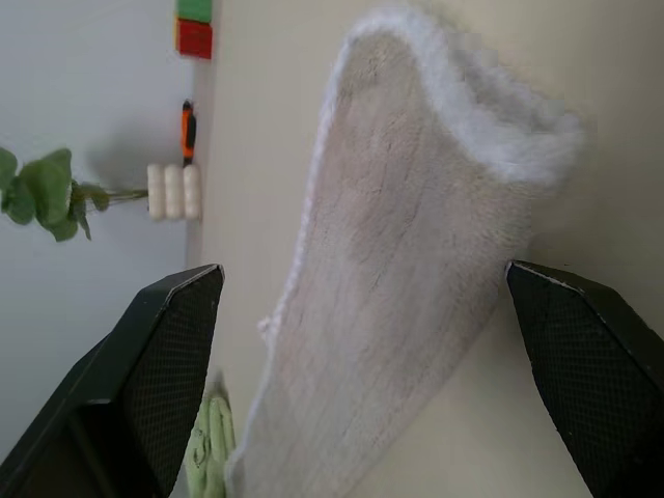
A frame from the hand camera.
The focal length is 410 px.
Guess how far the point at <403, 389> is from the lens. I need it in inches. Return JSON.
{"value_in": 6.0}
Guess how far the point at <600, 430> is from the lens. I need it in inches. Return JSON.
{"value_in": 2.6}
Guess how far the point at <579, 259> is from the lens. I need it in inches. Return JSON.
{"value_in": 3.6}
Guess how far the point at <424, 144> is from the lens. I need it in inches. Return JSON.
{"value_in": 4.5}
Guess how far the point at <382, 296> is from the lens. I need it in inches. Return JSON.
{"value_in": 6.1}
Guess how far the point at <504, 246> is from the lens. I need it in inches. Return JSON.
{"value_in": 3.8}
